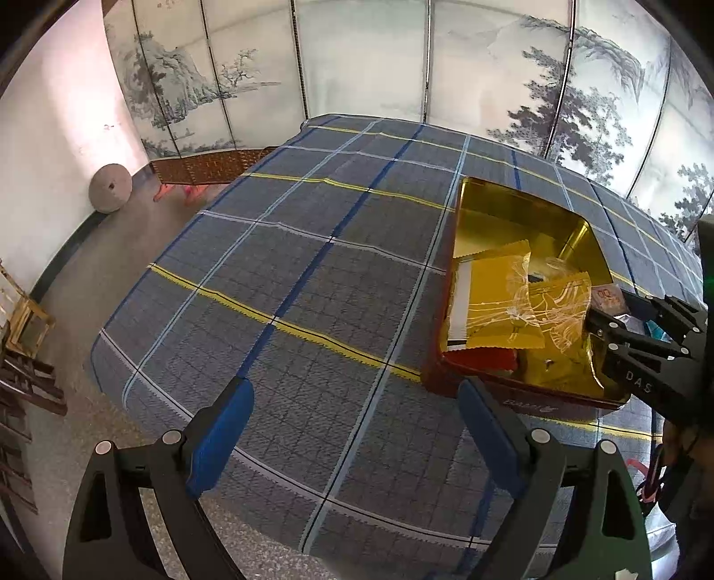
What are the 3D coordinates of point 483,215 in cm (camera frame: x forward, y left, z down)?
(29.5, -15.4, -10.7)

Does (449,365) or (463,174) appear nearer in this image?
(449,365)

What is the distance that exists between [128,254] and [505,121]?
2106 mm

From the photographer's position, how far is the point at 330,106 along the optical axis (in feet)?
2.960

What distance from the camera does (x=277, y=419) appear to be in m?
0.177

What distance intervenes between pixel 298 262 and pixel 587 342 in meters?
0.258

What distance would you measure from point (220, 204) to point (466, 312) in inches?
13.70

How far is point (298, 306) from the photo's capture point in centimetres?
23.3

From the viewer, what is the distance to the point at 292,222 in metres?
0.301

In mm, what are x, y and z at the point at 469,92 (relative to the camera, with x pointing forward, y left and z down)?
(698, -400, -746)

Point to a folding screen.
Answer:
(357, 58)

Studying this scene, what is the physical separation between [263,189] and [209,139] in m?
1.308

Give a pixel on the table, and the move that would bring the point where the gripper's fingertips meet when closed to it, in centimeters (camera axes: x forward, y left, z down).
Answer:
(313, 250), offset (14.2, 4.3, -8.8)

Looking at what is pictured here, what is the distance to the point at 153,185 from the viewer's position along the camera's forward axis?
180.7cm

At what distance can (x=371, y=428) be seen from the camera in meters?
0.173

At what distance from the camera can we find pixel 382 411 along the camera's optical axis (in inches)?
7.08

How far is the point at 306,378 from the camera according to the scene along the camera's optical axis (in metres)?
0.195

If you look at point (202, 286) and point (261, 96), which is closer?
point (202, 286)

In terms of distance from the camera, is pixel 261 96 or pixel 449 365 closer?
pixel 449 365
